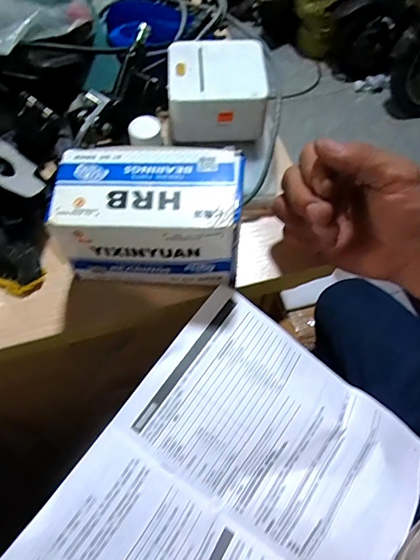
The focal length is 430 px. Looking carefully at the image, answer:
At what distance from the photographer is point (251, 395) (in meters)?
0.322

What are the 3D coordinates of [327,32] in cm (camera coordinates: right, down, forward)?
(41.3, -87.1, 150.3)

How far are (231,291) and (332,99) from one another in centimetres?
145.4

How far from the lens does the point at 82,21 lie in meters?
0.428

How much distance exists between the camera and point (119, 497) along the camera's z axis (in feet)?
0.898

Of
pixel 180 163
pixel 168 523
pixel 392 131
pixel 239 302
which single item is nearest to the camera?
pixel 168 523

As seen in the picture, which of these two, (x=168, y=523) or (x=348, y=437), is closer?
(x=168, y=523)

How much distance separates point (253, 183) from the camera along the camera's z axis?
40.0cm

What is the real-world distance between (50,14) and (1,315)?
11.78 inches

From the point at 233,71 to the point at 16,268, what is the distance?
26.4 cm

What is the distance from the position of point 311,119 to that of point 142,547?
62.27 inches

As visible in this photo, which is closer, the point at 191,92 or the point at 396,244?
the point at 396,244

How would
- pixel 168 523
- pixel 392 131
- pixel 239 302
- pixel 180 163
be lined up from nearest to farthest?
pixel 168 523, pixel 180 163, pixel 239 302, pixel 392 131

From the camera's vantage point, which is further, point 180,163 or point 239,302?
point 239,302

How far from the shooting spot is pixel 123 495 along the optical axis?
0.275 m

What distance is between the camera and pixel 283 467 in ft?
1.013

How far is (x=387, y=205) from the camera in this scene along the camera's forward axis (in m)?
0.311

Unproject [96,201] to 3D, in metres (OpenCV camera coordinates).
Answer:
(-0.080, -0.055, 0.300)

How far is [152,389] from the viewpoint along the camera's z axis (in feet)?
1.027

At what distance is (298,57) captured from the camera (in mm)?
1579

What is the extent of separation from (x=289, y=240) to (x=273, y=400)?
133mm

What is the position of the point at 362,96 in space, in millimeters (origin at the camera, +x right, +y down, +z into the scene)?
(550, -659, 1540)

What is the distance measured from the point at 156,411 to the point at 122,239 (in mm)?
126
